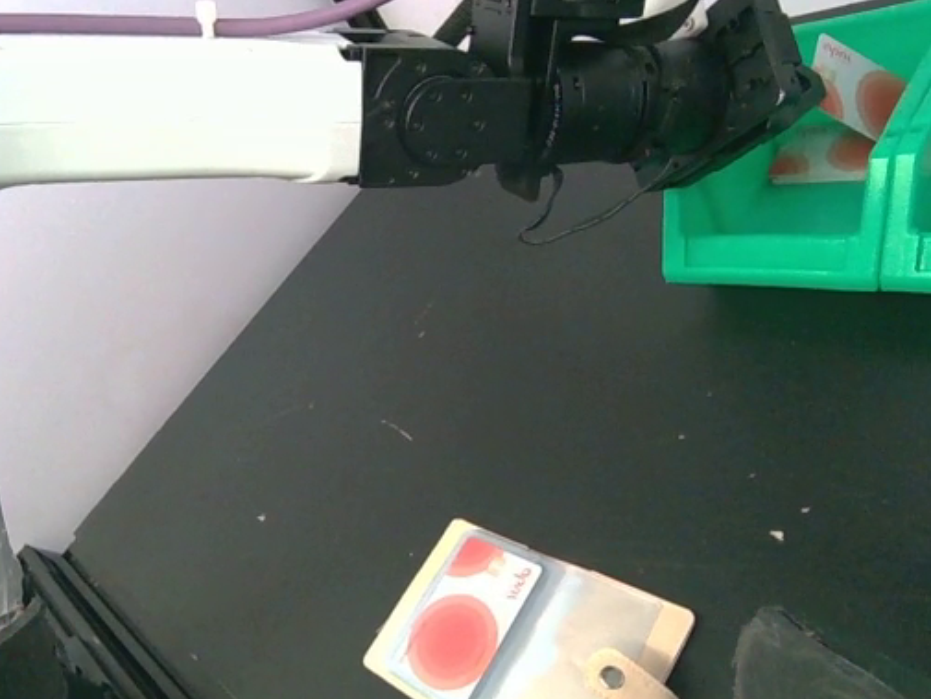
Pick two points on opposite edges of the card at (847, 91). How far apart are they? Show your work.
True size: about 3.9 cm
Edge pixels: (832, 117), (866, 60)
Apparent size = sqrt((866 - 832)^2 + (117 - 60)^2) = 66 px
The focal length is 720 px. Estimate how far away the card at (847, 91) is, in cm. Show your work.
Distance from the camera = focal length * true size / apparent size = 720 * 3.9 / 66 = 42.5 cm
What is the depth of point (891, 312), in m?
0.381
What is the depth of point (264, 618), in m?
0.496
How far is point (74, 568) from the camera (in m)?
0.693
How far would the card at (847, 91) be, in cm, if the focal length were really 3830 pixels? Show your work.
Distance from the camera = focal length * true size / apparent size = 3830 * 3.9 / 66 = 226.3 cm
